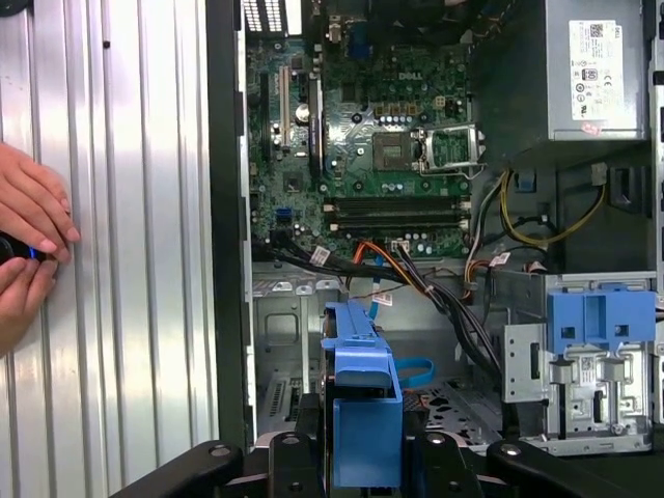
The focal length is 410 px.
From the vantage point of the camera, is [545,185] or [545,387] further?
[545,185]

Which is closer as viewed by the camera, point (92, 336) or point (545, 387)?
point (545, 387)

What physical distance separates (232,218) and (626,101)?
31.9 cm

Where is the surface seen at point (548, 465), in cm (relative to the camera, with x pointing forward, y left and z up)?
(10.2, -5.4, -5.3)

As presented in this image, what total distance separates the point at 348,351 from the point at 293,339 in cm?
34.4

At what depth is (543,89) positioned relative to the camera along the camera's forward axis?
325mm

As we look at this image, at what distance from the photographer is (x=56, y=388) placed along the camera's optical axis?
46.0 cm

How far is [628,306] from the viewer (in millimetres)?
312

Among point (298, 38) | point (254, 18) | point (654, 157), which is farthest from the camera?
point (298, 38)

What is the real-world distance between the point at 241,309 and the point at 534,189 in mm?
370

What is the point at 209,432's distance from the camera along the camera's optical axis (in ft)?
1.53

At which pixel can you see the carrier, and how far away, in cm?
[362, 398], 12.6 cm

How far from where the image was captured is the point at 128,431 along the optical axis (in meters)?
0.47

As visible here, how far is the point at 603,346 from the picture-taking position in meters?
0.32

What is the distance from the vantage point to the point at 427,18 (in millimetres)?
361

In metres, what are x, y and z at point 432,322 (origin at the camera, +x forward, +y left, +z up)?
(0.481, -0.119, -0.079)

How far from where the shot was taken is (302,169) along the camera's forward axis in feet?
1.48

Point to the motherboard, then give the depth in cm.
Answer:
[363,125], 45.5 cm

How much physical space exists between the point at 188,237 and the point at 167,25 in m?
0.24
